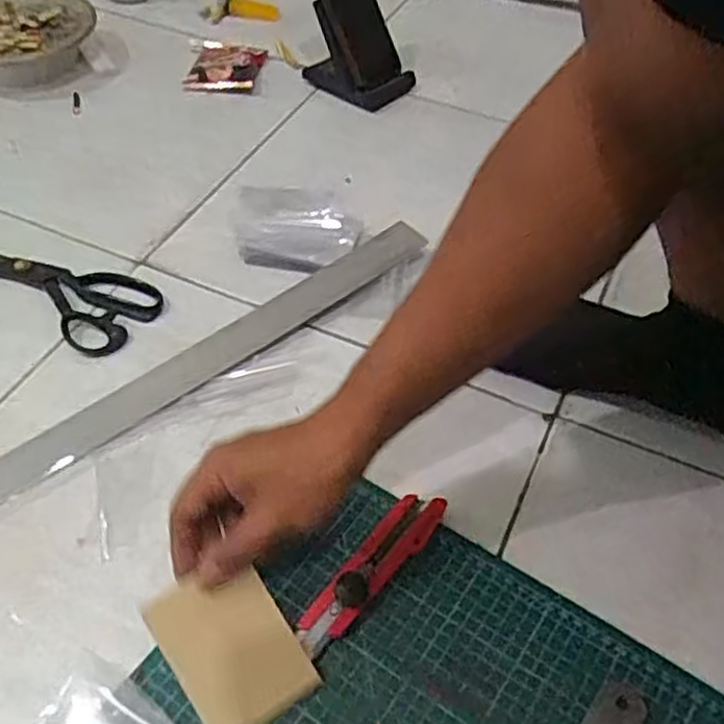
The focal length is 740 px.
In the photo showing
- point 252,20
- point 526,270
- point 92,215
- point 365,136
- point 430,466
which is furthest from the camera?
point 252,20

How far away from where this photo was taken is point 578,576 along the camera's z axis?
0.497 meters

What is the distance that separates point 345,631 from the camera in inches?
17.99

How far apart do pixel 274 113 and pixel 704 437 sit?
58.5 centimetres

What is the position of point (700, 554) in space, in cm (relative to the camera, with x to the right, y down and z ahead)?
(23.6, 13.5, 51.1)

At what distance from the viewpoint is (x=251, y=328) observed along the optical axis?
2.067 feet

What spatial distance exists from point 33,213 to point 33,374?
21.4 cm

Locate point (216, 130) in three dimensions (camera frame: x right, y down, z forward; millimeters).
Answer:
(-163, -257, 842)

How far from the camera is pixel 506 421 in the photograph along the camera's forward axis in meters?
0.586

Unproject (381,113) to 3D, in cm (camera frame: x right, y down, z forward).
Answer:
(2.3, -29.0, 88.7)

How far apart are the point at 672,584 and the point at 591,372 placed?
180 millimetres

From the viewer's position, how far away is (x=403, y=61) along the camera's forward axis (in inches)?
37.02

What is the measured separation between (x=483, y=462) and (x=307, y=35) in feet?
2.153

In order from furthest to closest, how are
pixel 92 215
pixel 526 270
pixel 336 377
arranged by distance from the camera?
1. pixel 92 215
2. pixel 336 377
3. pixel 526 270

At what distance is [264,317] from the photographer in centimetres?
64.0

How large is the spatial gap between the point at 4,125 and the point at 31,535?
0.527 metres

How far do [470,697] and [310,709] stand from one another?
0.097 meters

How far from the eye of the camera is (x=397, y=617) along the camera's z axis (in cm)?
46.9

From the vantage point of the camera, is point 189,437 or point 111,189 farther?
point 111,189

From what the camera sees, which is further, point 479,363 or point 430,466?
point 430,466

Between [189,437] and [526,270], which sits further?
[189,437]

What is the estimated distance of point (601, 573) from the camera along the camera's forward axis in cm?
50.0

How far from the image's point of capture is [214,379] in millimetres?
590
